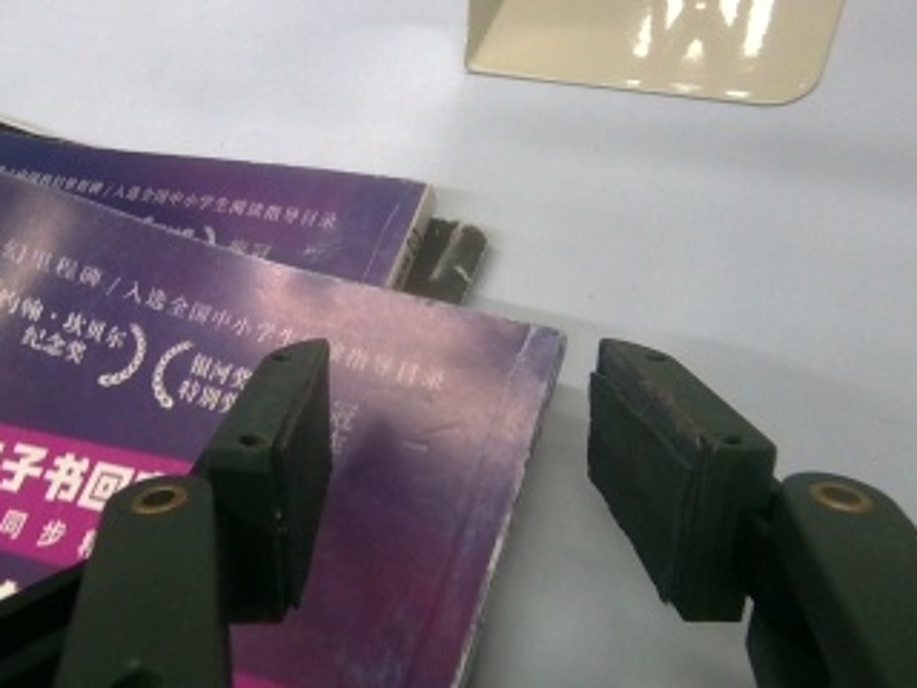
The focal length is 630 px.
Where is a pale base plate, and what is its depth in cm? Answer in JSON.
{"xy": [654, 44], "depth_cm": 15.7}
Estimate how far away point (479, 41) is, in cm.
17.3
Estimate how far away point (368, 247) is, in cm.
13.8
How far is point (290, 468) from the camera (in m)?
0.071
